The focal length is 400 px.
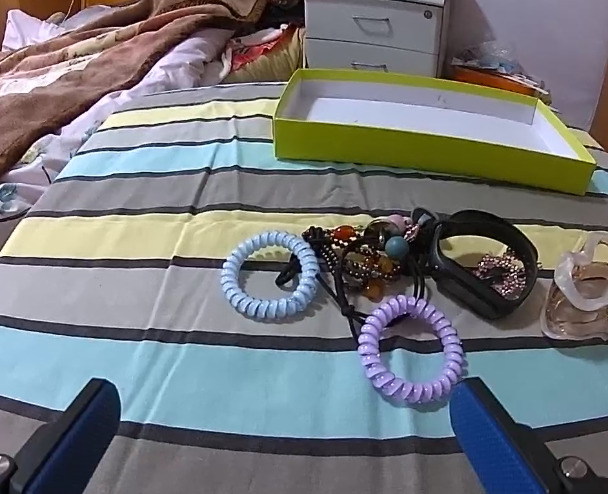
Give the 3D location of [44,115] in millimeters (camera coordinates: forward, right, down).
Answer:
(548, -440, -233)

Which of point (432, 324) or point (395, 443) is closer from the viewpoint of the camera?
point (395, 443)

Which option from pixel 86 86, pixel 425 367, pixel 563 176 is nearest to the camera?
pixel 425 367

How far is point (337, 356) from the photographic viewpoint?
176 millimetres

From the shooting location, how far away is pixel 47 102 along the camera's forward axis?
0.589 metres

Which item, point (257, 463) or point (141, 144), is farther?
point (141, 144)

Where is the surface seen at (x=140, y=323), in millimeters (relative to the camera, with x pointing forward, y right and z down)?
(188, -84, 39)

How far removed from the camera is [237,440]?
144mm

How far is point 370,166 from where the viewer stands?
303 mm

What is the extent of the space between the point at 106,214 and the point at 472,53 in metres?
1.377

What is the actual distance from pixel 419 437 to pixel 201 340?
109mm

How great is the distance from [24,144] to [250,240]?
49.1 cm

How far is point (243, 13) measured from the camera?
1.020 meters

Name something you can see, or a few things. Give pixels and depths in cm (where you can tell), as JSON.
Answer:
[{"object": "green tray", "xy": [425, 151], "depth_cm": 28.5}, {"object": "purple coil hair tie", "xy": [412, 348]}, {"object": "black bracelet", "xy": [486, 261]}, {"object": "blue coil hair tie", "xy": [270, 274]}]

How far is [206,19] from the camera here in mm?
842

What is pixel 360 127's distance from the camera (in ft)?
0.916

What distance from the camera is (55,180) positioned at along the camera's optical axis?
0.988 ft

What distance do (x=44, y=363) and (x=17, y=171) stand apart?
0.423m
